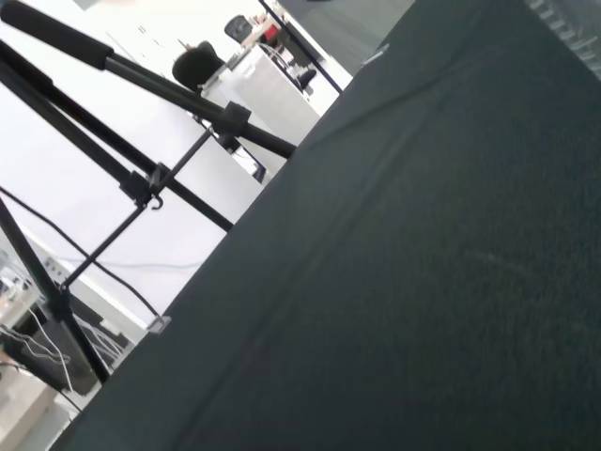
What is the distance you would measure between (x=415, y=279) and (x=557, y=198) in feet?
0.24

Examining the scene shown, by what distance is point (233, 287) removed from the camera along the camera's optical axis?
47.6 centimetres

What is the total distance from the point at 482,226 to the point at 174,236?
2.07 metres

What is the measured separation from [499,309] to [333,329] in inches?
4.02

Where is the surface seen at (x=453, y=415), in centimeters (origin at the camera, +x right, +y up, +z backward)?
(5.1, -6.5, -19.7)

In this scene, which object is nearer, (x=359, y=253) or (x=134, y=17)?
(x=359, y=253)

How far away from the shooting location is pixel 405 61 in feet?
2.01

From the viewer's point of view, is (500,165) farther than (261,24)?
No

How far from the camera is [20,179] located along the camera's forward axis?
2.00 meters

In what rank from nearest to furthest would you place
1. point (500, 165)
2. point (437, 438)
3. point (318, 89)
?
point (437, 438) → point (500, 165) → point (318, 89)

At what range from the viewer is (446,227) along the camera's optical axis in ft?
0.96

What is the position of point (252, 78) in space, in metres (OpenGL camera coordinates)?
(-0.235, 0.682, -2.646)

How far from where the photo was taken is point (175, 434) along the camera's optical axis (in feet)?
1.14

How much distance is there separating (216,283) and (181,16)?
8352 millimetres

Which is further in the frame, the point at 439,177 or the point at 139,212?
the point at 139,212

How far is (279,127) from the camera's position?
2.75 metres

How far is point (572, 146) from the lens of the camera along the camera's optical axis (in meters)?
0.27

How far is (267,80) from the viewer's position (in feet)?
8.84

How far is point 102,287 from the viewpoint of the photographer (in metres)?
2.24

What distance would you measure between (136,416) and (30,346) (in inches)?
113.47

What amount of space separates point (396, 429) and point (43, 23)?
2.176 feet

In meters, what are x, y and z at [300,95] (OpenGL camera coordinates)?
(-0.015, 0.641, -2.801)

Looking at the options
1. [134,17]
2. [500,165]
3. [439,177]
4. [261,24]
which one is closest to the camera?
[500,165]
